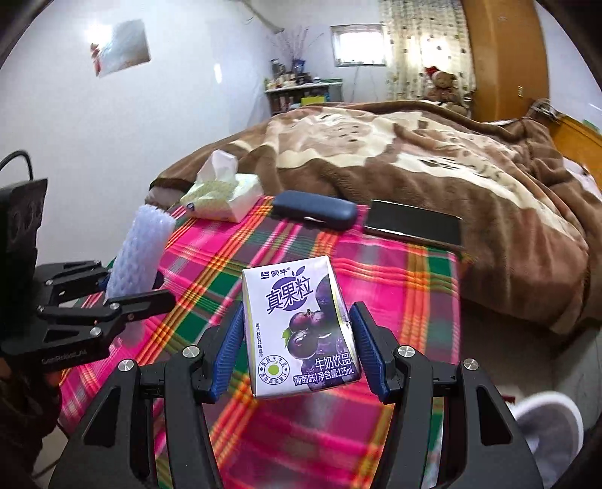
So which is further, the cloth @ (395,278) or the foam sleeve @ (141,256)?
The cloth

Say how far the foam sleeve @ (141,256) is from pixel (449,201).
Approx. 0.57 meters

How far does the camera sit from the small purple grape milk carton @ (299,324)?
Approx. 0.11 meters

